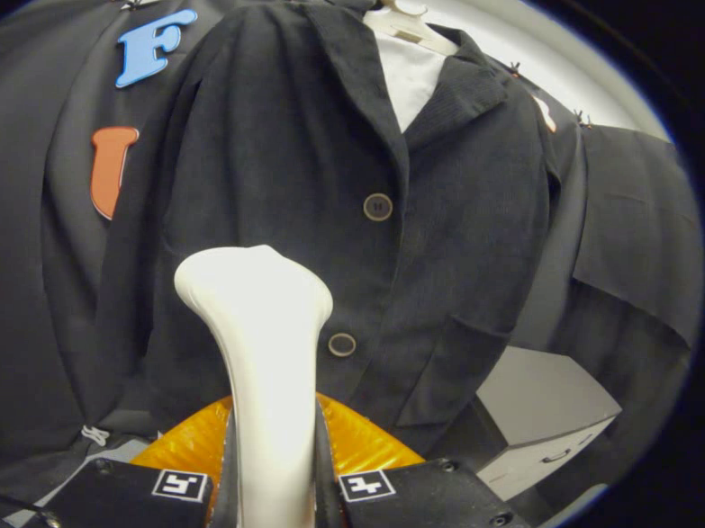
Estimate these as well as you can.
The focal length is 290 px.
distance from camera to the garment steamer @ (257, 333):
119 millimetres
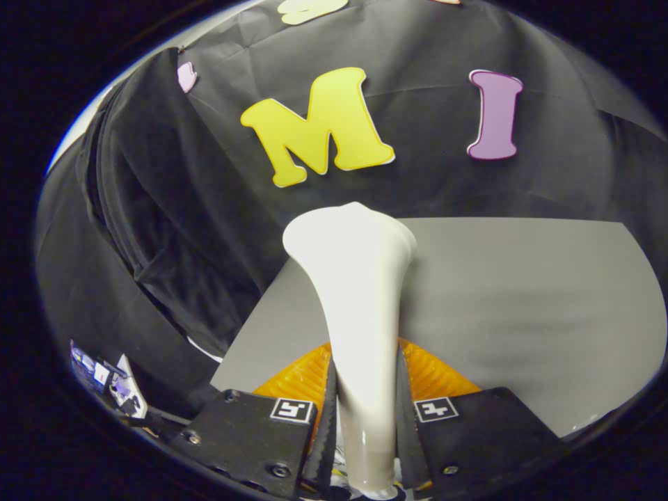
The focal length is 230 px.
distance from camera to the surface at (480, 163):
466 millimetres
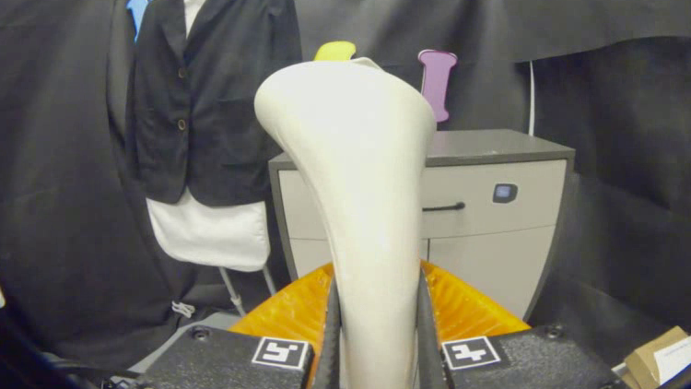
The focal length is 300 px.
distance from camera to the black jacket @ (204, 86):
553 millimetres
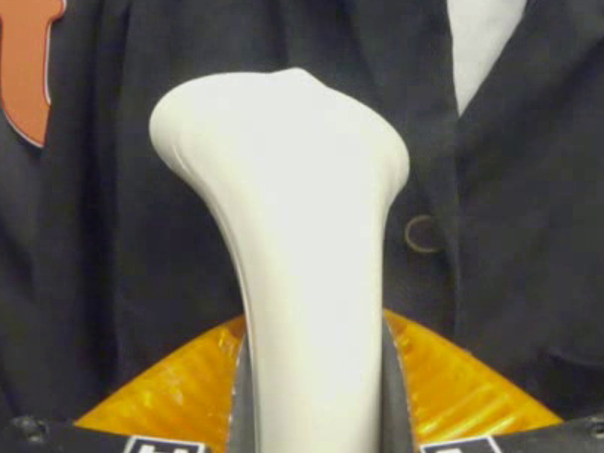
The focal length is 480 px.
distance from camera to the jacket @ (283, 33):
204 millimetres
